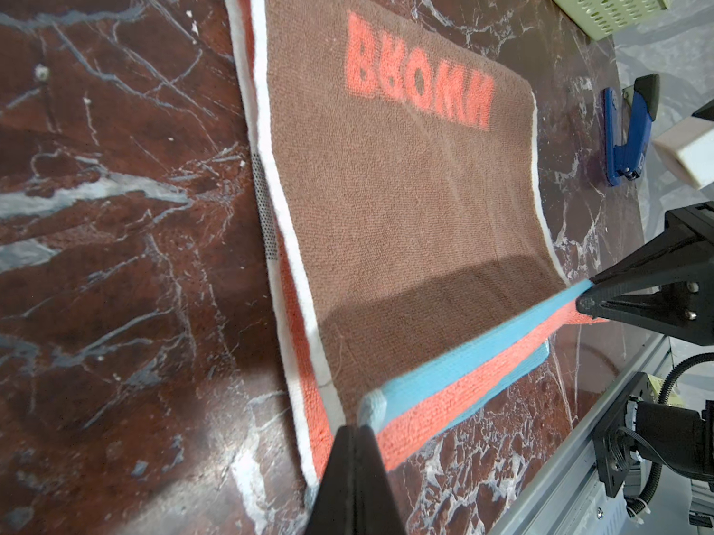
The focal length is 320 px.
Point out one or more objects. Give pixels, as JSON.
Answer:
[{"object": "teal hem", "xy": [470, 355]}]

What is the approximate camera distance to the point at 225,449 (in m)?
0.131

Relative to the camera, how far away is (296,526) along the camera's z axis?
5.76 inches

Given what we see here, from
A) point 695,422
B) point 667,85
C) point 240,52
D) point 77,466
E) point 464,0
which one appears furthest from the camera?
point 667,85

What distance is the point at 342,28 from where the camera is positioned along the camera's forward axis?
0.177 meters

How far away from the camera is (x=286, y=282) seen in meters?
0.148

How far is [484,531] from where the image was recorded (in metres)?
0.227

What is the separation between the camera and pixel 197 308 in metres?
0.129

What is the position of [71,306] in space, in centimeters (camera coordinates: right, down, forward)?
(-9.5, 1.2, 10.7)

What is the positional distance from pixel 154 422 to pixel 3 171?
0.091 m

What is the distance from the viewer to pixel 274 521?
0.140 metres

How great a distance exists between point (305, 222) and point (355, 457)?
10.1 centimetres

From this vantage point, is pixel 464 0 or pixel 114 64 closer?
pixel 114 64

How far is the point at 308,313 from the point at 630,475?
0.498m

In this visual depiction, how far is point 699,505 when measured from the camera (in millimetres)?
568

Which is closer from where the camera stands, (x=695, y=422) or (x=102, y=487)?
(x=102, y=487)

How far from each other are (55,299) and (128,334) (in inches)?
0.92

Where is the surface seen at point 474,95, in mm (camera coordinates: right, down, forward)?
(94, -129, 255)
